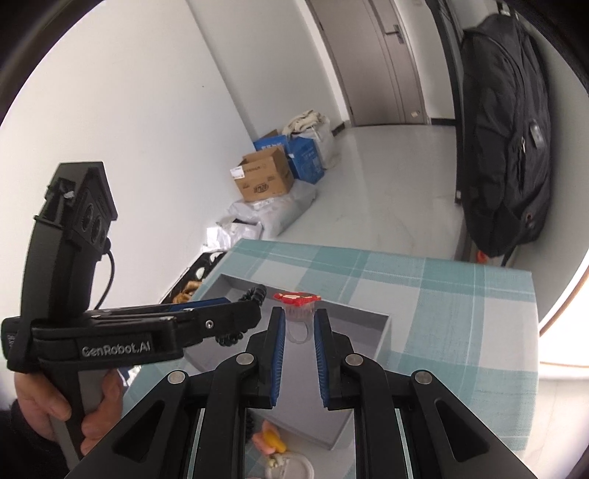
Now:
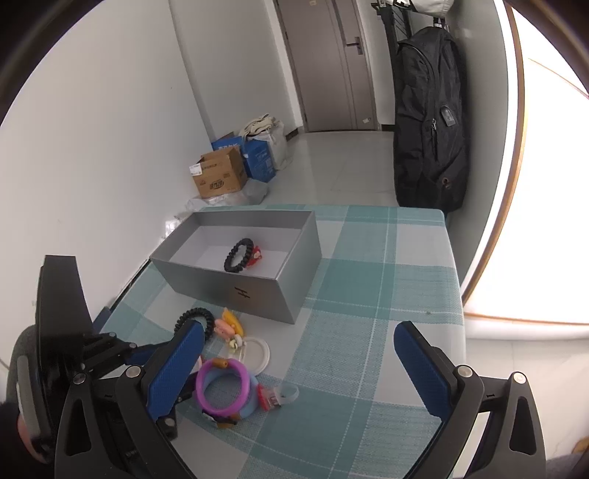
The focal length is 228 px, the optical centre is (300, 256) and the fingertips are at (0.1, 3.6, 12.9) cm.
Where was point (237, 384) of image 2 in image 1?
out of view
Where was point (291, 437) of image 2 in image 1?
out of view
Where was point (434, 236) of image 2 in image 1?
[524, 319]
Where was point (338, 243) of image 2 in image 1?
[413, 327]
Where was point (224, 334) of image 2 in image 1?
[262, 452]
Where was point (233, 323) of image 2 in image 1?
[274, 445]
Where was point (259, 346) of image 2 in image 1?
[303, 468]
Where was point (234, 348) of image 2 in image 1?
[273, 467]
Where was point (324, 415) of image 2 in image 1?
out of view
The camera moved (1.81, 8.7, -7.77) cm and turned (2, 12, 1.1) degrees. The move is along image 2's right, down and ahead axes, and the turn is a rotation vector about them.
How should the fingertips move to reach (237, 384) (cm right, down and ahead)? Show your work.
In image 1: out of view, so can't triangulate
Estimated depth ≈ 16.7 cm
Right of the camera ≈ -5.4 cm
Down from the camera ≈ 11.0 cm
From the fingertips = (right, down, depth) − fingertips = (-5.4, 11.0, 16.7) − (0.1, 3.6, 12.9) = (-5.5, 7.4, 3.8) cm
Is that point where the fingertips would close? no
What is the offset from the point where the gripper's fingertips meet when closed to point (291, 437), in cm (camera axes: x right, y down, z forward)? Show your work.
In image 1: out of view, so can't triangulate
Estimated depth ≈ 12.8 cm
Right of the camera ≈ -0.6 cm
Down from the camera ≈ 13.3 cm
From the fingertips = (right, down, depth) − fingertips = (-0.6, 13.3, 12.8) − (0.1, 3.6, 12.9) = (-0.7, 9.7, -0.1) cm
Is that point where the fingertips would close? no
